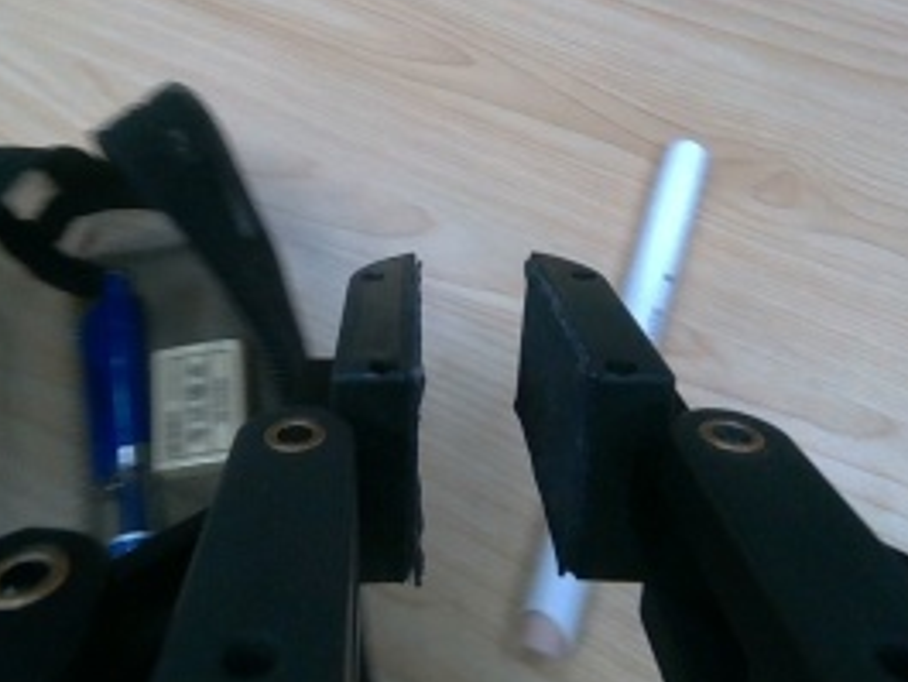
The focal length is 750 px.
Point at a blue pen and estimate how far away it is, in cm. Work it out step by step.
Location: (111, 330)
Opposite edges: (91, 415), (149, 409)
Apparent size = sqrt((149 - 91)**2 + (415 - 409)**2) = 58 px
Actual size ~ 1.6 cm
Distance from the camera = focal length * actual size / apparent size = 750 * 1.6 / 58 = 20.7 cm
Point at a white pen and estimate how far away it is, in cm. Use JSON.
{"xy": [556, 604], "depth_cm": 16.6}
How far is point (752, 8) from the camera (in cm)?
25.5
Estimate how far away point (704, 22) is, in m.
0.253
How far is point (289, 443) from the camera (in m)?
0.071
